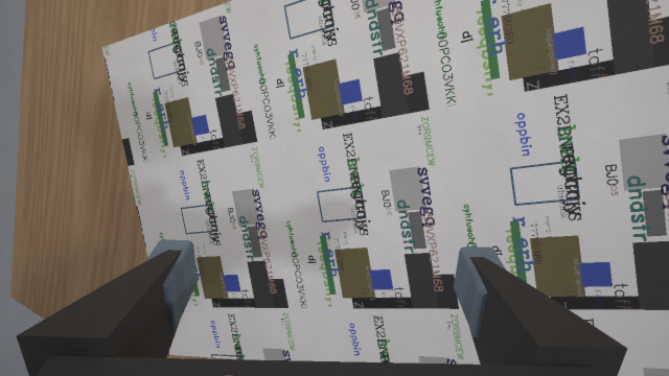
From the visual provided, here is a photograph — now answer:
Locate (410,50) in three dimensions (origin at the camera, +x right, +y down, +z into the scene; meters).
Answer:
(0.035, -0.064, 0.211)

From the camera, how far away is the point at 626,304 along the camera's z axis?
192 mm

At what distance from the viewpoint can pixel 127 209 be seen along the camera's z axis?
30.7 cm

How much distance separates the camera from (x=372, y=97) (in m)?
0.223

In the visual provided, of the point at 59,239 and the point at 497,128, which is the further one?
the point at 59,239

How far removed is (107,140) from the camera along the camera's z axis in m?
0.304

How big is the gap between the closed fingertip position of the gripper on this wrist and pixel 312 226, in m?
0.114

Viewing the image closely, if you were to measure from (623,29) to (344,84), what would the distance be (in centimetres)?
12.0

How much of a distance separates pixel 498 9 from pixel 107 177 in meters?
0.263

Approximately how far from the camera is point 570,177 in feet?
0.631

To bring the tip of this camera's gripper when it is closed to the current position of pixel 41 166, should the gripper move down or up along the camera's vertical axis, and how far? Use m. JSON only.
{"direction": "up", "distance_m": 0.039}

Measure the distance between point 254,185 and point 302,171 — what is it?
1.30 inches

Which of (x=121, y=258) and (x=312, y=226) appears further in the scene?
(x=121, y=258)

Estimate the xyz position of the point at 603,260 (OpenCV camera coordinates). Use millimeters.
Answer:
(114, 31, 192)

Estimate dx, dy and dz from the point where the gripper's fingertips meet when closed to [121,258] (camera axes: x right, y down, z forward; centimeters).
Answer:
(-14.7, 2.6, 18.1)

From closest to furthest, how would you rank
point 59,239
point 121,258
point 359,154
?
point 359,154
point 121,258
point 59,239

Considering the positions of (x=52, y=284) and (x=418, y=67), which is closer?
(x=418, y=67)

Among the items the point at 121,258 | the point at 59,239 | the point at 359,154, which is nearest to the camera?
the point at 359,154

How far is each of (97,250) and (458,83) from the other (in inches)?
10.75

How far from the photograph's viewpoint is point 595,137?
18.6 centimetres

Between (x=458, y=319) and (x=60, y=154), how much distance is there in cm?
29.2

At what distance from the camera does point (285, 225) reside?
0.256m

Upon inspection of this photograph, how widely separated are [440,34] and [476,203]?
79 mm

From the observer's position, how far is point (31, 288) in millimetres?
367

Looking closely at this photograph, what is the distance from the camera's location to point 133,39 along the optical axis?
0.280 meters

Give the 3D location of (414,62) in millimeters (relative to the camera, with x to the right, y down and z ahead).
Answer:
(37, -59, 212)

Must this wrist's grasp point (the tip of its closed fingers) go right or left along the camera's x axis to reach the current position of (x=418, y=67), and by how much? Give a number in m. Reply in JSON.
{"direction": "right", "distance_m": 0.042}
